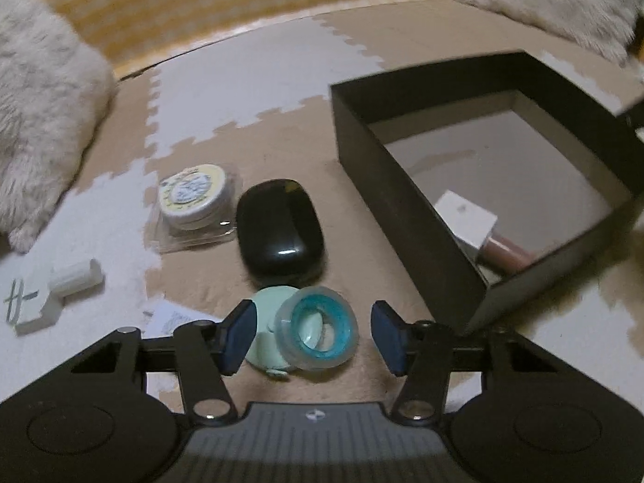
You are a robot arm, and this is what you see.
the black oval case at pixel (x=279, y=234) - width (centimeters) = 5
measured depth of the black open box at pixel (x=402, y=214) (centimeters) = 18
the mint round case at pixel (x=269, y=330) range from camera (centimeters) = 18
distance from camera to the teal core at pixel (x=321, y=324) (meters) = 0.18
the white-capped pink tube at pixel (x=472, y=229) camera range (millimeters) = 191
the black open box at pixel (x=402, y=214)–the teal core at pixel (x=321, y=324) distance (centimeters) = 7
